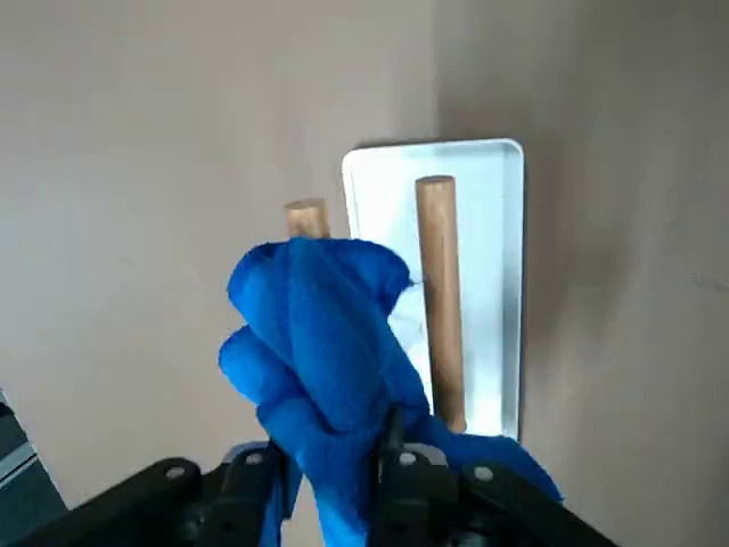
**Question:** Looking at the image, does the rack at x=493, y=228 sit to the right of the end effector? Yes or no?
**Answer:** Yes

**Question:** In the wrist view, how should the gripper be shifted to sit in line with the rag at x=330, y=354? A rough figure will do.
**Answer:** 0 cm left, 4 cm up

**Question:** Ignoring left-right and up-down, how far ahead of the fingers along the gripper's axis is the rack at x=493, y=228? A rough figure will do.
**Answer:** 11 cm

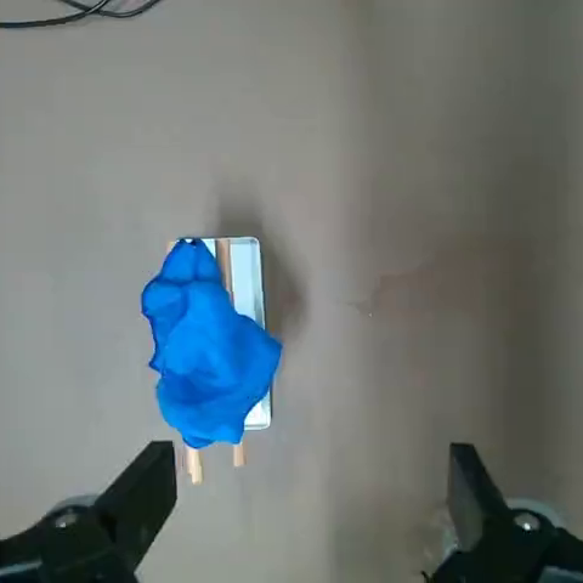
**Question:** Looking at the image, does the rag at x=205, y=346 sit to the right of the end effector? Yes or no?
**Answer:** No

**Question:** Ignoring left-right and up-down, how far ahead of the fingers along the gripper's axis is the rag at x=205, y=346? A rough figure will do.
**Answer:** 27 cm

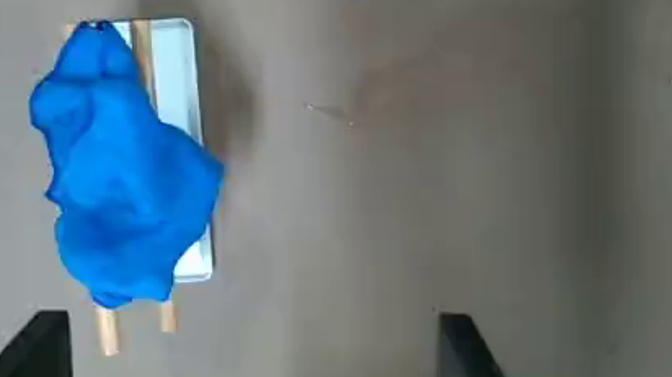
**Question:** Looking at the image, does the blue rag at x=129, y=172 sit to the right of the end effector? Yes or no?
**Answer:** No

**Question:** Ignoring left-right and up-down, how far ahead of the fingers along the gripper's axis is the blue rag at x=129, y=172? A rough figure will do.
**Answer:** 26 cm

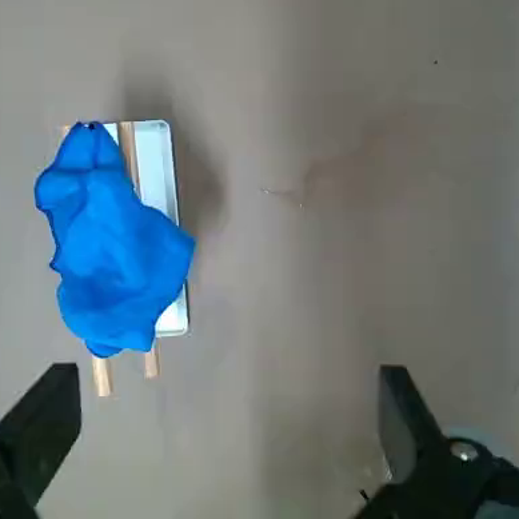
**Question:** Looking at the image, does the blue rag at x=111, y=240 sit to the right of the end effector? Yes or no?
**Answer:** No

**Question:** Ignoring left-right and up-down, how far ahead of the fingers along the gripper's axis is the blue rag at x=111, y=240? A rough figure will do.
**Answer:** 25 cm

